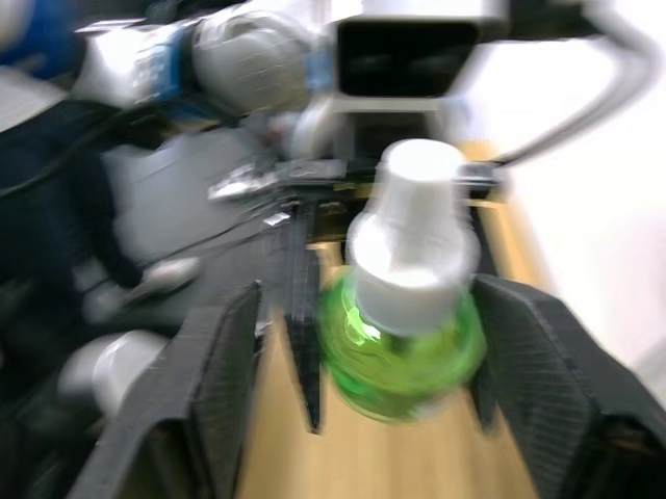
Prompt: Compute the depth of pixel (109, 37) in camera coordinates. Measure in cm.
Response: It's about 27.6cm away.

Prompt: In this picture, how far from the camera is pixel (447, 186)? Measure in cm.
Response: Maybe 8.1cm.

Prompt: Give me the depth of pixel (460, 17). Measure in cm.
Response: Somewhere near 11.7cm.

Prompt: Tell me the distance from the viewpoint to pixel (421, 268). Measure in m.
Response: Its depth is about 0.087m.

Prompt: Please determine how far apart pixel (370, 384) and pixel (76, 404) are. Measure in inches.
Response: approx 15.8in

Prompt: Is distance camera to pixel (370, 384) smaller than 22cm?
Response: Yes

